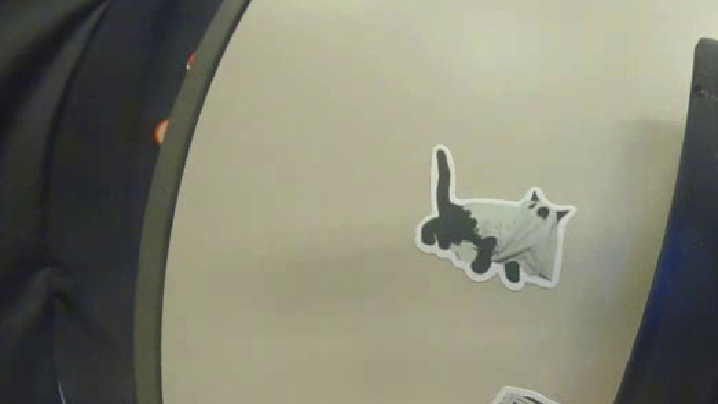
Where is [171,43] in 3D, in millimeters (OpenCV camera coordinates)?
(-398, -379, 788)

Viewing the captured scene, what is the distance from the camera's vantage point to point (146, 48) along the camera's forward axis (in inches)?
31.74

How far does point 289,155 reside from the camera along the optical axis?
18.6 cm

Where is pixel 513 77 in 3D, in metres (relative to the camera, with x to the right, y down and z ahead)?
(0.056, -0.057, 0.158)

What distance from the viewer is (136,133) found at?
2.571ft

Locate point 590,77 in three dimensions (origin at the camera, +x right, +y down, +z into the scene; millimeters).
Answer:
(84, -59, 147)

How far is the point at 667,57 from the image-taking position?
136 mm

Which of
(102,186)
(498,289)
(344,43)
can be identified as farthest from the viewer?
(102,186)

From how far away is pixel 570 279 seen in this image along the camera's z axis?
0.460ft

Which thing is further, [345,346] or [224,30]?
[224,30]

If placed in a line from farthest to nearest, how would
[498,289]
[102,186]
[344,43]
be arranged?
1. [102,186]
2. [344,43]
3. [498,289]

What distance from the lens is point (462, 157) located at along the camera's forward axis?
0.526 feet

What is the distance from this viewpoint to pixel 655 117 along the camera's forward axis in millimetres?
136

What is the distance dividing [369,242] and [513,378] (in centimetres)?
8.1

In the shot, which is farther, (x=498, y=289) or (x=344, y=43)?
(x=344, y=43)

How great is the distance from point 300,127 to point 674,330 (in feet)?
0.53

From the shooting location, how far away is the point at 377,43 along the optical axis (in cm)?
18.0

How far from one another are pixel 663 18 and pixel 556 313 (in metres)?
0.15

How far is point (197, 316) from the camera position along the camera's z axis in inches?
7.76

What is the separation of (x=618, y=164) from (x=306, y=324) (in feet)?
0.47

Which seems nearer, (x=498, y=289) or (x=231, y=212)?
(x=498, y=289)

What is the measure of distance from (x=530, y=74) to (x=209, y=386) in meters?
0.21

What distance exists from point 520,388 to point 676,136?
0.412 feet
